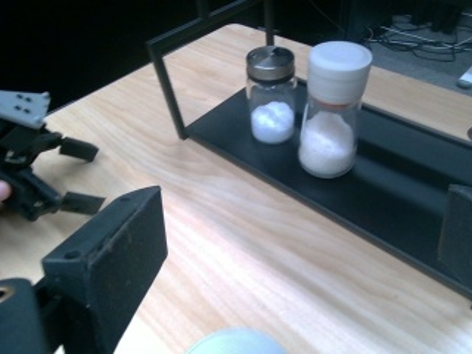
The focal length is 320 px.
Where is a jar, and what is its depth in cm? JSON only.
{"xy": [272, 83], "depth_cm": 33.5}
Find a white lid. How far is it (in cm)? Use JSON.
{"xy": [339, 59], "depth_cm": 26.5}
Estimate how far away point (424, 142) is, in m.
0.391
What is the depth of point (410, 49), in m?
2.020
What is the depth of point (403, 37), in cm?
209.2
